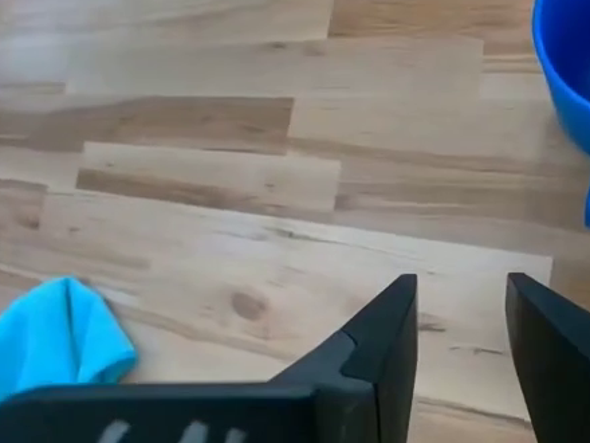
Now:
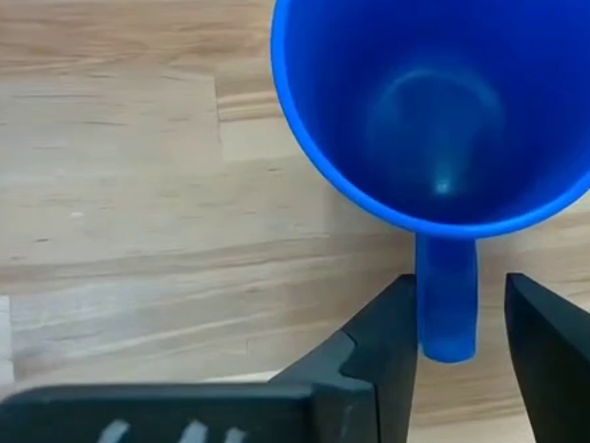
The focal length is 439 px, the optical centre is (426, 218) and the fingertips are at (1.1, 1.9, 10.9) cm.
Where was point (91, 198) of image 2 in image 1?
[391, 111]
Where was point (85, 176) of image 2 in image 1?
[392, 97]
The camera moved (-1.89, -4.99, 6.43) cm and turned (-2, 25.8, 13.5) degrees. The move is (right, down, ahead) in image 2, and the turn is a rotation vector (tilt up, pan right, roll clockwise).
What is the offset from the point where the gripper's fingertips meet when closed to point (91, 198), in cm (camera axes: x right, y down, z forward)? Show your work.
In image 1: (391, 111)
Lens distortion: small
With the camera's turn undone = (391, 111) rotated by (2, -25.8, -13.5) degrees = (136, 114)
Shift in y = 114 - 198 = -84 px
Pixels from centre = 114 - 218 = -104 px
Depth = (focal length · move down - pixels from centre · move ahead) / shift = (439 · (-4.99) - (-104) · 6.43) / (-84) = (-2190.61 - (-668.72)) / (-84) = -1521.89 / (-84) = 18.1 cm
Right of the camera ≈ -14.0 cm
Down from the camera ≈ -0.9 cm
Offset = (right, down, depth) - fingertips = (-14.0, -0.9, 18.1) - (1.1, 1.9, 10.9) = (-15.1, -2.8, 7.2) cm
Is that point where the fingertips would close? no
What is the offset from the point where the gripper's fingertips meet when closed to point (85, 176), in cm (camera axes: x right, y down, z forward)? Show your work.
In image 1: (392, 97)
Lens distortion: small
With the camera's turn undone = (392, 97) rotated by (2, -25.8, -13.5) degrees = (133, 98)
Shift in y = 98 - 176 = -78 px
Pixels from centre = 98 - 218 = -120 px
Depth = (focal length · move down - pixels from centre · move ahead) / shift = (439 · (-4.99) - (-120) · 6.43) / (-78) = (-2190.61 - (-771.6)) / (-78) = -1419.01 / (-78) = 18.2 cm
Right of the camera ≈ -14.4 cm
Down from the camera ≈ -1.8 cm
Offset = (right, down, depth) - fingertips = (-14.4, -1.8, 18.2) - (1.1, 1.9, 10.9) = (-15.5, -3.7, 7.3) cm
Is that point where the fingertips would close? no
